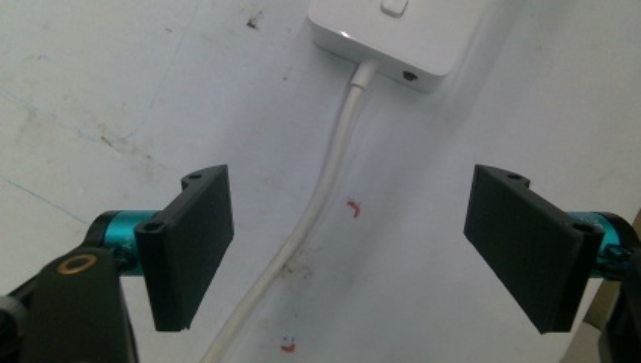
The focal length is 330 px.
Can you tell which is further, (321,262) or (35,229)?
(35,229)

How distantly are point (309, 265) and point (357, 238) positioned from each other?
0.034m

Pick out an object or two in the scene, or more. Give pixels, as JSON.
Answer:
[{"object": "cord", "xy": [322, 195]}]

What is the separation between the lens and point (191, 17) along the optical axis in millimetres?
217

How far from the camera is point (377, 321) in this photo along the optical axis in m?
0.198

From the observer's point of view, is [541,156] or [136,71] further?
[136,71]

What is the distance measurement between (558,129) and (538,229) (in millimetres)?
149

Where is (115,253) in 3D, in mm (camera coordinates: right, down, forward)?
(-48, 17, 77)

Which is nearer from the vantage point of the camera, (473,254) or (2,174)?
(473,254)

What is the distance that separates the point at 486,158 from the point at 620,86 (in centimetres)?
8.5

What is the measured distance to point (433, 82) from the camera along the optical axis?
0.181 meters

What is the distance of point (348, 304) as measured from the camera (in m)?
0.200

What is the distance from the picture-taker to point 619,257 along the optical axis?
74mm

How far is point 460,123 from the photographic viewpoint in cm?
19.7

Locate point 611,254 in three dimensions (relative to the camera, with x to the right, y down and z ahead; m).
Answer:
(0.066, 0.017, 0.074)

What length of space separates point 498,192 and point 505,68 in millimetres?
136

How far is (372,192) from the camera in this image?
201 mm

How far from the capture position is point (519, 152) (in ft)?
0.632
